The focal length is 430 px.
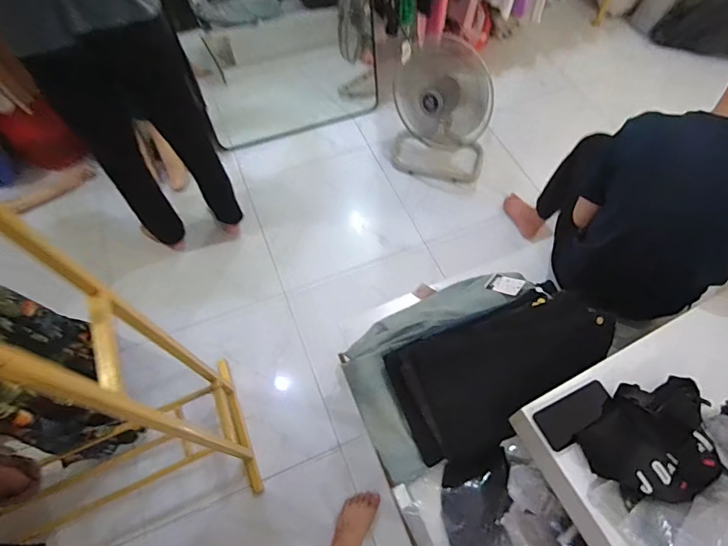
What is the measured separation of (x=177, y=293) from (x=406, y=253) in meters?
0.876

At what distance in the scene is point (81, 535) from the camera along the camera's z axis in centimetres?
121.9

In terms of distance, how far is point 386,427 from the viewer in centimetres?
104.6

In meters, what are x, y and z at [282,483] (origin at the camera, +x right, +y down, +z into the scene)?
(-0.251, 0.653, 1.359)

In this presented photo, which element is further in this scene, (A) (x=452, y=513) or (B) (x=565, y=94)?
(B) (x=565, y=94)

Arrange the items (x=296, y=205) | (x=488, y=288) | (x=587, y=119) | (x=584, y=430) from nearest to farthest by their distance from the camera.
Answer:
(x=584, y=430) → (x=488, y=288) → (x=296, y=205) → (x=587, y=119)

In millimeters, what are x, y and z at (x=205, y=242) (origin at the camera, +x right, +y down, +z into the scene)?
(-629, -122, 1765)

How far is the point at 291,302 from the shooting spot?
1652 mm

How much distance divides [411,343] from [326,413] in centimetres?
55.1

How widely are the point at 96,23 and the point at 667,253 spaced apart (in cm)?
147.5

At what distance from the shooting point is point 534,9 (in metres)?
2.213

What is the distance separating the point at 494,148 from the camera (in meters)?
2.076

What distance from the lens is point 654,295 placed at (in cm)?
100.6

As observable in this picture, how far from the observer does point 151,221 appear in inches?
65.38

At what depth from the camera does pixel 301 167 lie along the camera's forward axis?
6.684ft

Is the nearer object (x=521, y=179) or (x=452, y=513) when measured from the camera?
(x=452, y=513)

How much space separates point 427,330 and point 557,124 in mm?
1656

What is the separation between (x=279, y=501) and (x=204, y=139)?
4.036ft

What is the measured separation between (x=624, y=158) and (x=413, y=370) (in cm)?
69.5

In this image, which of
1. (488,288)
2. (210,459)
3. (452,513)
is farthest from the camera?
(210,459)

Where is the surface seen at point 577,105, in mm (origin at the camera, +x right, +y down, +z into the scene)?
(1153, -902, 2283)

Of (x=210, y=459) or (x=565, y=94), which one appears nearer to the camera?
(x=210, y=459)

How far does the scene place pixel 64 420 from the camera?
1110mm
